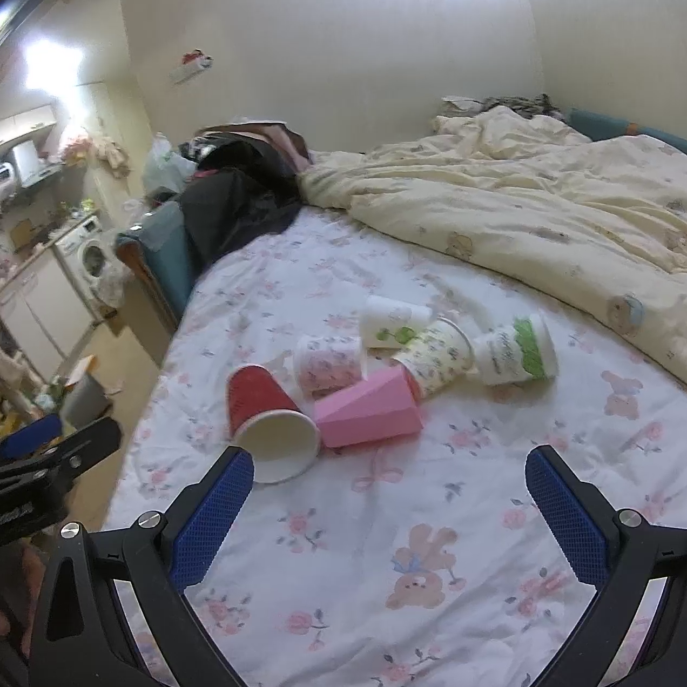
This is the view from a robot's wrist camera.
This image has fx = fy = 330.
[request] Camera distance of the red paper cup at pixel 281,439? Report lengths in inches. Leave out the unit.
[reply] 11.7
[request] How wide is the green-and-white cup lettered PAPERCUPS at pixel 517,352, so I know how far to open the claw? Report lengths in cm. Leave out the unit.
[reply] 5.8
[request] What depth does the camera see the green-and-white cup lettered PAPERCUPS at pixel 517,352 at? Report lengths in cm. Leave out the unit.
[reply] 31.0
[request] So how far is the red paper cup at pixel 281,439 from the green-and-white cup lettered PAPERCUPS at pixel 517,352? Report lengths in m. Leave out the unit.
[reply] 0.244
